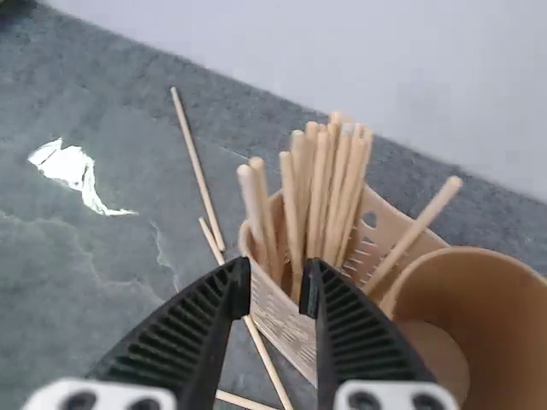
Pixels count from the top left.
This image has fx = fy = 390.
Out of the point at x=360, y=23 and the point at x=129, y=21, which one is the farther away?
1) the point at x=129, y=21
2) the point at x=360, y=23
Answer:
1
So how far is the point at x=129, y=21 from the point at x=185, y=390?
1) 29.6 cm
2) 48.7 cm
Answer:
2
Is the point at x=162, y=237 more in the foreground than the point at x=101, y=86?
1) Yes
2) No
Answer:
1
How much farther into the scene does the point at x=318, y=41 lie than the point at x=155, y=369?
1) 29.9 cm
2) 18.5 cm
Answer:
1
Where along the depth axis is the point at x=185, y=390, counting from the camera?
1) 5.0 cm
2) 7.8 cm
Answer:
2
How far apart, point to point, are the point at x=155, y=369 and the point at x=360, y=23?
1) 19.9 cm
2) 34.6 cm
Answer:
2
